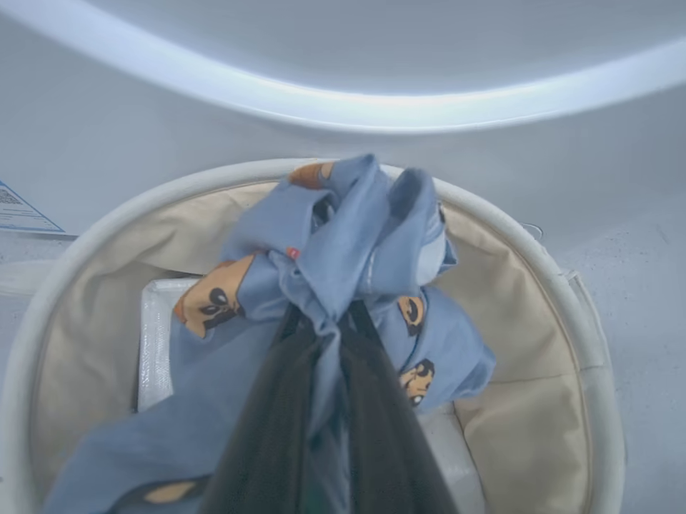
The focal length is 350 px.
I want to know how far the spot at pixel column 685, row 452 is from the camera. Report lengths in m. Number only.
0.463
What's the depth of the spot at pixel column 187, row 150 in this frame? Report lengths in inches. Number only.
8.2
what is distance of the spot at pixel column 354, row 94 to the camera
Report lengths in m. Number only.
0.188
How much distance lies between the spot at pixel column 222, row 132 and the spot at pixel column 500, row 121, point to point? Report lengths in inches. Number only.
6.1
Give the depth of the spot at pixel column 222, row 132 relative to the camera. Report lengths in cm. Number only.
19.6
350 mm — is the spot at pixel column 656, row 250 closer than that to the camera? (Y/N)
N
